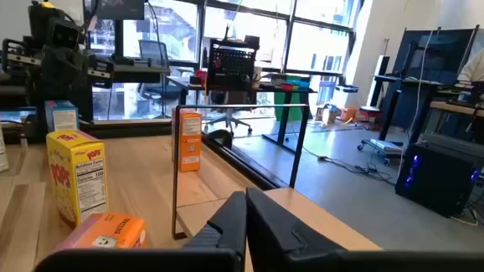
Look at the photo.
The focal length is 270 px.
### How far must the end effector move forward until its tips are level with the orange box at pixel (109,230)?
0.052 metres or so.

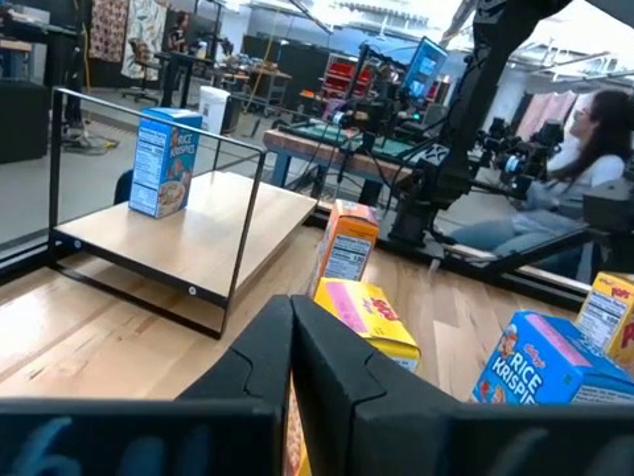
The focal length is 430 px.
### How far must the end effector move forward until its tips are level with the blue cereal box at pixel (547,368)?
0.122 metres or so.

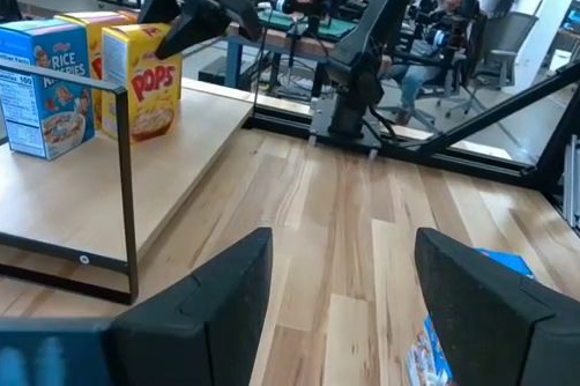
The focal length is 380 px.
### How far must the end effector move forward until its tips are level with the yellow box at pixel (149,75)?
0.336 metres or so.

